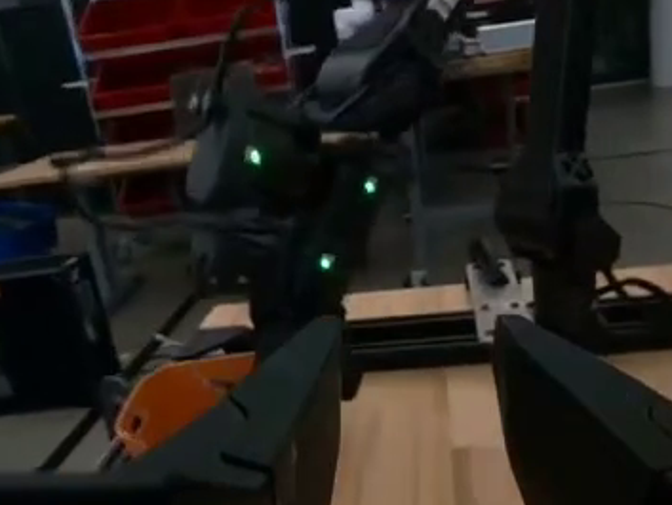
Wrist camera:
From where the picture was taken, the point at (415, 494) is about 41.8cm away.
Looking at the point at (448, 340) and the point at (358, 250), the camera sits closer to the point at (358, 250).
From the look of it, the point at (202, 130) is 38.8cm from the camera.
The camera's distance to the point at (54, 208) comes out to 323.3cm.
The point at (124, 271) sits 350.3cm from the camera.
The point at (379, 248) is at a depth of 314.3cm.
